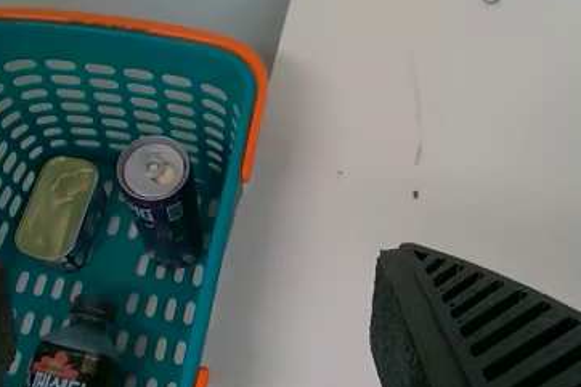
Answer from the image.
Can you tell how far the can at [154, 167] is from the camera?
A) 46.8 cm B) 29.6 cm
A
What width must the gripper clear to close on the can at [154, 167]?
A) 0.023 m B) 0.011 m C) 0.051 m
C
